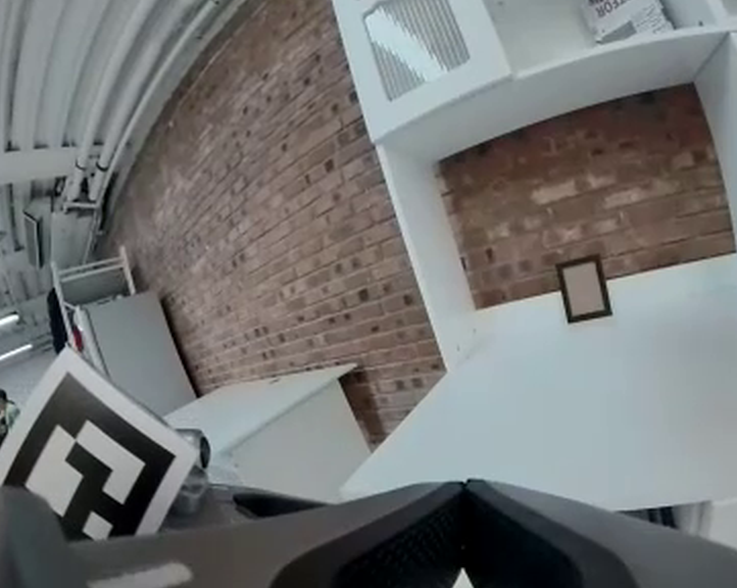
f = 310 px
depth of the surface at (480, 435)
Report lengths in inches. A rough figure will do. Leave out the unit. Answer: 13
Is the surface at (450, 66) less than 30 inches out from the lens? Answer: Yes.
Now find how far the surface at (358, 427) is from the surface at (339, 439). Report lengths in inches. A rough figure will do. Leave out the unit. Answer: 4
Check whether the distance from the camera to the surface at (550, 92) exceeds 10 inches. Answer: Yes.
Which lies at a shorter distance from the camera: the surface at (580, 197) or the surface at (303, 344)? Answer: surface at (580, 197)
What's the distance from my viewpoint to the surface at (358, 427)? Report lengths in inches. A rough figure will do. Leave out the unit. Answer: 44
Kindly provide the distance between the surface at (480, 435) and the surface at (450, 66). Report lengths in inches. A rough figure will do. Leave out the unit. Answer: 24
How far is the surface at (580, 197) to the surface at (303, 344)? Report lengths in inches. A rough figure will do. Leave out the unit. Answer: 47
